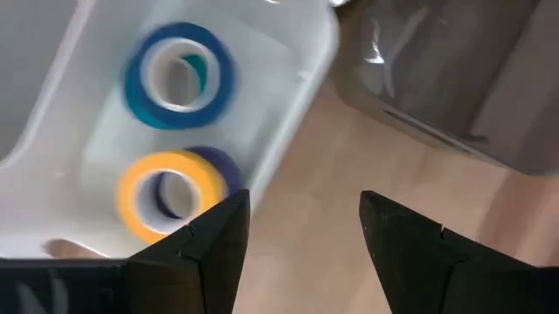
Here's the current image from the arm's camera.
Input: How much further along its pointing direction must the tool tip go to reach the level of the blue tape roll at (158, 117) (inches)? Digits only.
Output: 2.8
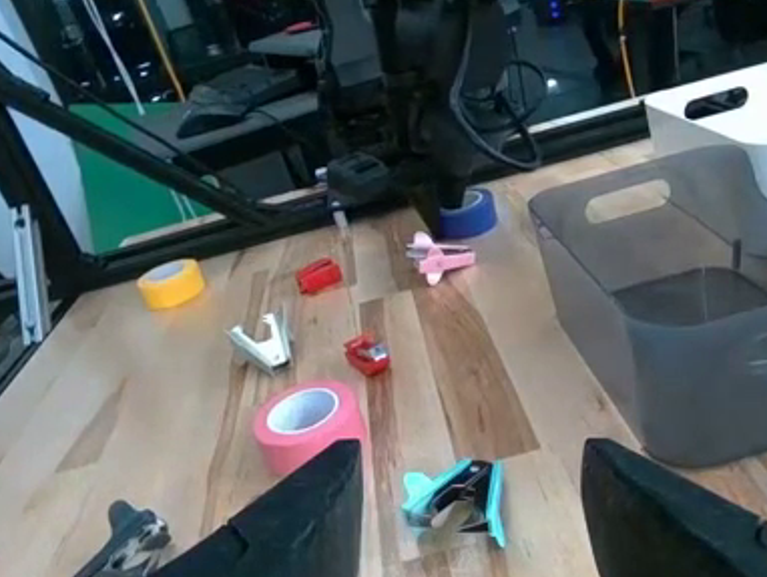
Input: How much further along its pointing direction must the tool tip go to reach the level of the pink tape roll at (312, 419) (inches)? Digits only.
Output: 9.8
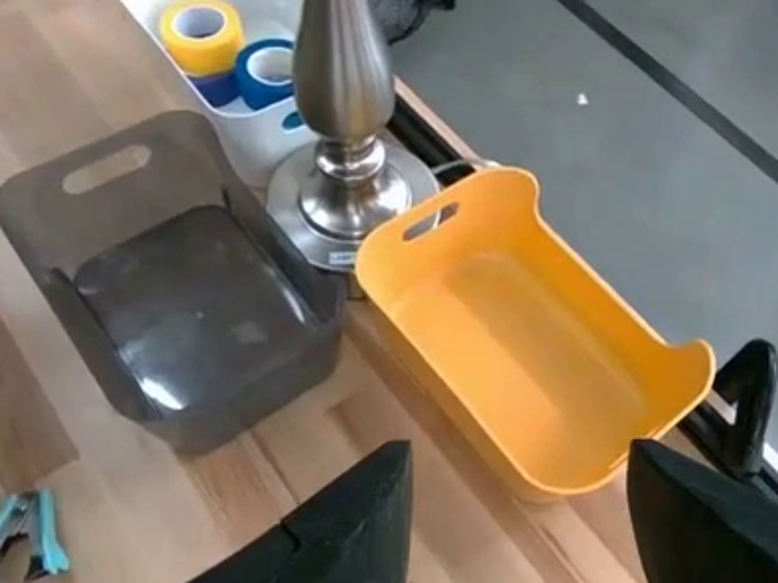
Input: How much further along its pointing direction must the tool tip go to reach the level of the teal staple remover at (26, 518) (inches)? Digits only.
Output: 8.2
